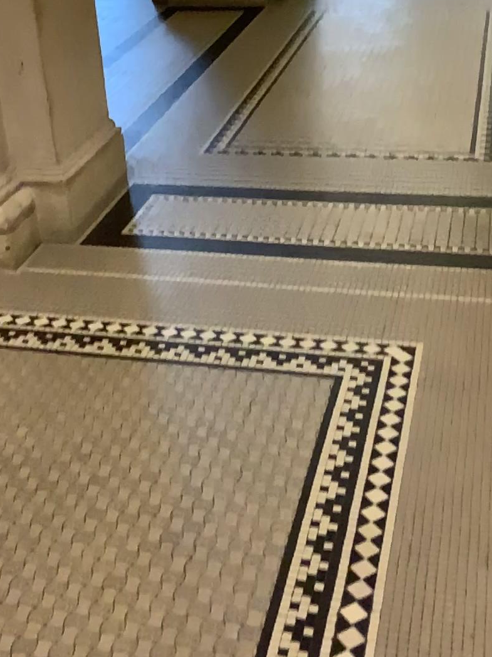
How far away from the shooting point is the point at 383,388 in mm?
2704

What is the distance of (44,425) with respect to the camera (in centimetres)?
264

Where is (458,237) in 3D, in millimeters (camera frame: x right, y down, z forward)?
(739, -317, 3503)

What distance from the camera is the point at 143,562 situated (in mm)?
2169

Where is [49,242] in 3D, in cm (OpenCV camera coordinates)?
(-71, -31, 360)

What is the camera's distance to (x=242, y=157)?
4.28 m

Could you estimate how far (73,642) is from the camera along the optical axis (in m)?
1.97

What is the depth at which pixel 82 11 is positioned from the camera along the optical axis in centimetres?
367

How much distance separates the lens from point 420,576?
2091mm

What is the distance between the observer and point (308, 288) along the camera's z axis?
321 cm

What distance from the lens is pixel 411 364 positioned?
9.16 feet

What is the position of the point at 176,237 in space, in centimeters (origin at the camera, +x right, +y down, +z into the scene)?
(-25, -33, 362)

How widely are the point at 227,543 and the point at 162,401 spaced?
60cm

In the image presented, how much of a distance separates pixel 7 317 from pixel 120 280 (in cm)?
42
